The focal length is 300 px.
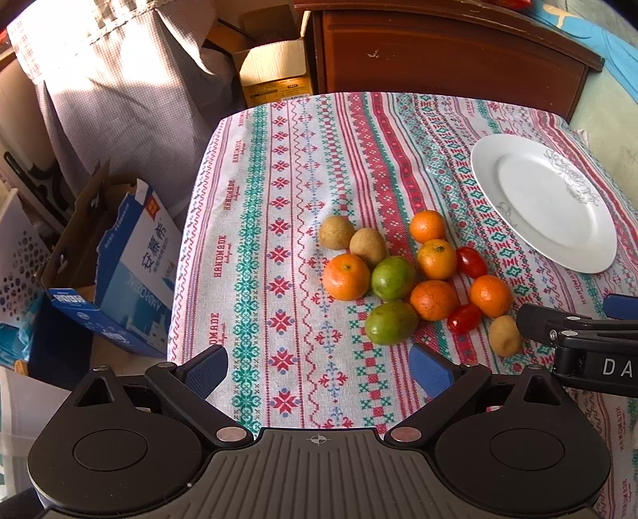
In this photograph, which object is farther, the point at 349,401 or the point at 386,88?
the point at 386,88

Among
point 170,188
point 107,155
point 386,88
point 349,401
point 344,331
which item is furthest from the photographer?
point 170,188

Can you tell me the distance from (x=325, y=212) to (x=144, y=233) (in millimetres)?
346

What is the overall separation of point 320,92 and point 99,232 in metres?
0.441

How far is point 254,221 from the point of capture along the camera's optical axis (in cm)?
25.2

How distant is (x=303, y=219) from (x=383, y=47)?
269 mm

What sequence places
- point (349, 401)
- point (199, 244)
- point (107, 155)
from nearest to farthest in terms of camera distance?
point (349, 401) → point (199, 244) → point (107, 155)

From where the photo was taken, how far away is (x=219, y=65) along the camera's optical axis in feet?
1.276

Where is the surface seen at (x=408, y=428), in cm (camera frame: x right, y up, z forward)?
(2.1, -3.6, 6.2)

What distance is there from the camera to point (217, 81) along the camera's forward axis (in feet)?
1.334

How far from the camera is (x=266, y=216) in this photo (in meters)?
0.255

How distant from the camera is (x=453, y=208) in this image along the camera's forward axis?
0.253 meters

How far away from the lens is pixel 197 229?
25.4 centimetres

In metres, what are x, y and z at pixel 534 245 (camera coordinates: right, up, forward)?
(0.186, 0.026, 0.208)

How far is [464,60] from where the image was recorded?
0.295 meters

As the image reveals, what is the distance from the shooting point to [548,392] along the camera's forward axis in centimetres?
6.8

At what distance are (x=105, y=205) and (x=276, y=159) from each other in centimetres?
36.6

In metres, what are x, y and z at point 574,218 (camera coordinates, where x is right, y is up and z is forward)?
(0.280, 0.063, 0.235)

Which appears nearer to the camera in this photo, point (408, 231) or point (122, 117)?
point (408, 231)

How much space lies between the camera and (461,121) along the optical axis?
0.323 m

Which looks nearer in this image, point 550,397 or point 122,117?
point 550,397

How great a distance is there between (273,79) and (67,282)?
486 millimetres
